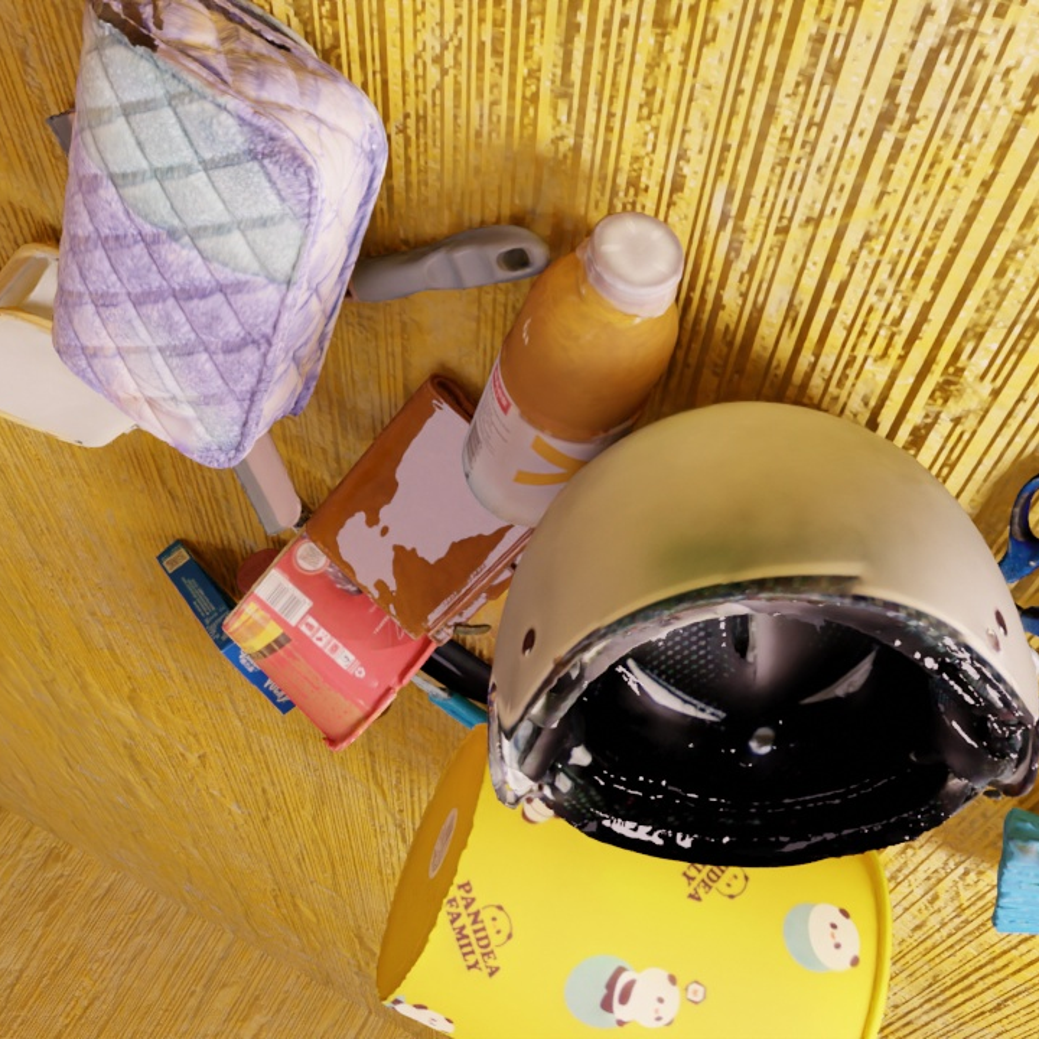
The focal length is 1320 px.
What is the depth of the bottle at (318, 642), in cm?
100.0
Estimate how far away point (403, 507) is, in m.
0.694
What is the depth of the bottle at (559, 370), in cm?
57.6
